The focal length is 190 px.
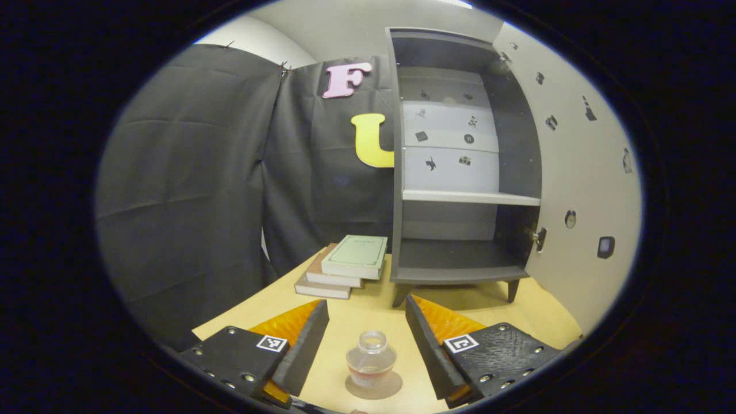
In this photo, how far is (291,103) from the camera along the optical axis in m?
0.88

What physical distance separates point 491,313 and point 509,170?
1.726 ft

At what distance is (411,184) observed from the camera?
67.6 cm

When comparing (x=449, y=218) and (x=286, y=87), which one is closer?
(x=449, y=218)

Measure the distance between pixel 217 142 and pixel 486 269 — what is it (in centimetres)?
117.4

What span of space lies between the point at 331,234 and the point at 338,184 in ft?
1.06

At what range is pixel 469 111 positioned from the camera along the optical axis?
55.4 centimetres

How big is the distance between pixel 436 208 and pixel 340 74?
104.6cm

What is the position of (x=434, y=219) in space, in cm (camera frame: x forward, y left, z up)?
(63.2, -24.3, -4.3)

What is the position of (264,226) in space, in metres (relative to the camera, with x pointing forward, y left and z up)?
(0.981, 0.619, -0.118)

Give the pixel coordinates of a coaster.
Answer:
(373,386)

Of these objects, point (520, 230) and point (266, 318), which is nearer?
point (266, 318)

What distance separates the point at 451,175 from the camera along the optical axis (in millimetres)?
630

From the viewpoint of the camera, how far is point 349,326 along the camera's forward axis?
38.5 cm

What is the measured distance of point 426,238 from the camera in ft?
2.14

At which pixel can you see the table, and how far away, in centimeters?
(362, 313), 44.1 centimeters

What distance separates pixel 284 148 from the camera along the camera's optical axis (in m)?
0.90

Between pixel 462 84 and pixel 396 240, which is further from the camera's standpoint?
pixel 462 84

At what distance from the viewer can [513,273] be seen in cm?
32.9
